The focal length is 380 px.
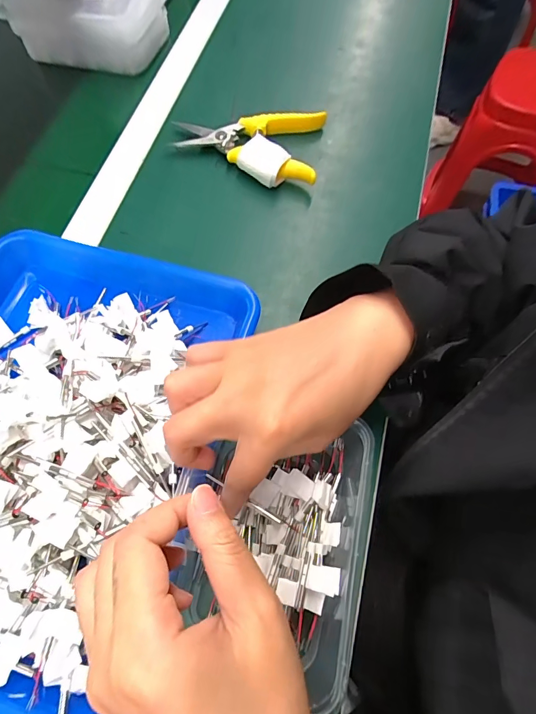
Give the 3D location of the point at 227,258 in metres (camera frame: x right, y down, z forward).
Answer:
(-0.056, -0.120, 0.511)

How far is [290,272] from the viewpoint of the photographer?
38.2 centimetres

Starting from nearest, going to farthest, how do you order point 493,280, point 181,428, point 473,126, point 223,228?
1. point 181,428
2. point 493,280
3. point 223,228
4. point 473,126

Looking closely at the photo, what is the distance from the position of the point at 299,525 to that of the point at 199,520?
114 mm

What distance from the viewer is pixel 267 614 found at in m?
0.13

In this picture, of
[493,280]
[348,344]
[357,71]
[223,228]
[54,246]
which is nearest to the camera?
[348,344]

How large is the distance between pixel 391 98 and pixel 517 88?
0.77 meters

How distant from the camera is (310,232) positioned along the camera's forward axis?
1.330ft

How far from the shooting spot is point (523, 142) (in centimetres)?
105.2

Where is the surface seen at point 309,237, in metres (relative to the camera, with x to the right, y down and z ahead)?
(0.038, -0.112, 0.403)

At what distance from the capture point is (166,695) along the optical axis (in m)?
0.10

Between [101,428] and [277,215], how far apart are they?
0.959 ft

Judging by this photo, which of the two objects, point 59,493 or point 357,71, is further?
point 357,71

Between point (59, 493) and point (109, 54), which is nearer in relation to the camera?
point (59, 493)

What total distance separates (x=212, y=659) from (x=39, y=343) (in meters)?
0.28

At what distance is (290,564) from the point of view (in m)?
0.23

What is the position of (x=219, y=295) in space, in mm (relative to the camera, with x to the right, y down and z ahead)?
(-44, -49, 339)

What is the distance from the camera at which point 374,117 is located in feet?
1.66

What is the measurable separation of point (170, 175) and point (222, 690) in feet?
1.59

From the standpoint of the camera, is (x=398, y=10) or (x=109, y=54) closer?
(x=109, y=54)

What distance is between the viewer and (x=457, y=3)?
128.0cm

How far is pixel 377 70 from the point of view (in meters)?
0.55

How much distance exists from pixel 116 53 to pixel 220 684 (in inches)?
25.16
